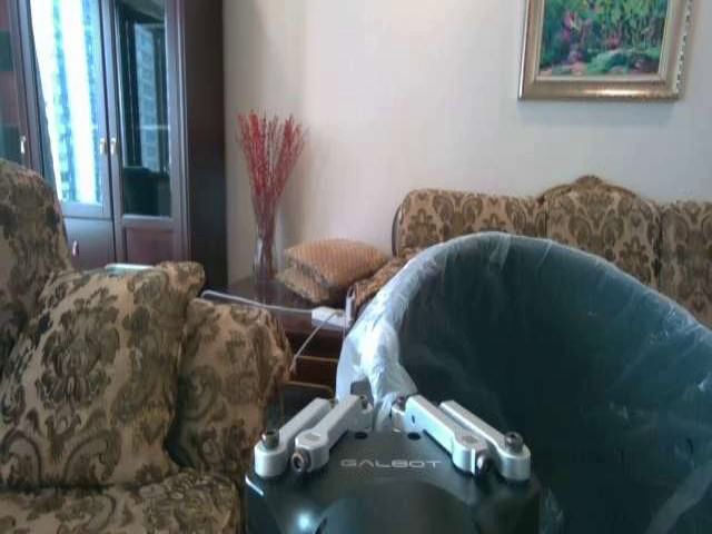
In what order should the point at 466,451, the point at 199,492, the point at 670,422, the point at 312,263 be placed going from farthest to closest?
the point at 312,263, the point at 199,492, the point at 670,422, the point at 466,451

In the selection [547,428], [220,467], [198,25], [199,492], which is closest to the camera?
[547,428]

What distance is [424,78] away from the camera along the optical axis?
2100 millimetres

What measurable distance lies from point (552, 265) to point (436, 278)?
0.269 ft

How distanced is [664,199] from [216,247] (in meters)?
2.579

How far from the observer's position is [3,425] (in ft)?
2.459

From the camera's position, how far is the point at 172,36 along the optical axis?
6.134 ft

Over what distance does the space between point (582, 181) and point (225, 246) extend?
6.989 ft

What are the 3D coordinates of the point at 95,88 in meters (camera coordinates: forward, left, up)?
(1.976, 1.463, 0.740)

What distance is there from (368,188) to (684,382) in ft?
6.695

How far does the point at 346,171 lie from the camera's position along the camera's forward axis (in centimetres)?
221.5

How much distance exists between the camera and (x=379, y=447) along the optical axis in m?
0.145

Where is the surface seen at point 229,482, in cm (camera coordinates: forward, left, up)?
(77.4, 28.3, -34.6)

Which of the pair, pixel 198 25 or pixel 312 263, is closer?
pixel 312 263

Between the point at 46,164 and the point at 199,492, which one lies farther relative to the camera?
the point at 46,164

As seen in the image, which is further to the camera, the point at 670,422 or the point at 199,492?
the point at 199,492

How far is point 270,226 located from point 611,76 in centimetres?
198.5

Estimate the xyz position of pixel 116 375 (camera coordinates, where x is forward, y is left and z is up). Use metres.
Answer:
(0.768, 0.525, -0.172)

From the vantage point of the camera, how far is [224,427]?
82.7 cm

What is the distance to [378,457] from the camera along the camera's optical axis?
13.9 centimetres

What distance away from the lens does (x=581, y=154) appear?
2.011 metres

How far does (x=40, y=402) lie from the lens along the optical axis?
0.759m

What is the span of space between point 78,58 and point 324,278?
1731mm
